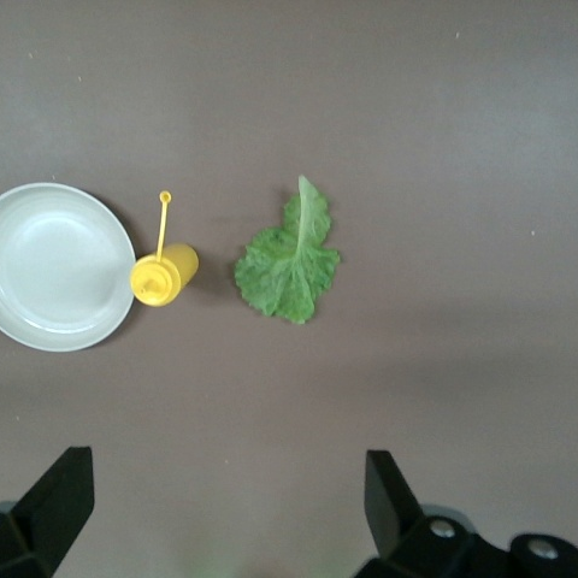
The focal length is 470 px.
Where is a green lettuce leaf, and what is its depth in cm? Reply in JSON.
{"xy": [289, 259], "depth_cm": 54.5}
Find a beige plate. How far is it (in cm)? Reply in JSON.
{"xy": [45, 264], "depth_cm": 55.9}
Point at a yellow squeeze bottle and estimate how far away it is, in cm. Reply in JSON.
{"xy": [163, 275], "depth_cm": 41.7}
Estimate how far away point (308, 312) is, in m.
0.569
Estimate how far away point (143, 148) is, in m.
0.540
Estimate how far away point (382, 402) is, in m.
0.606
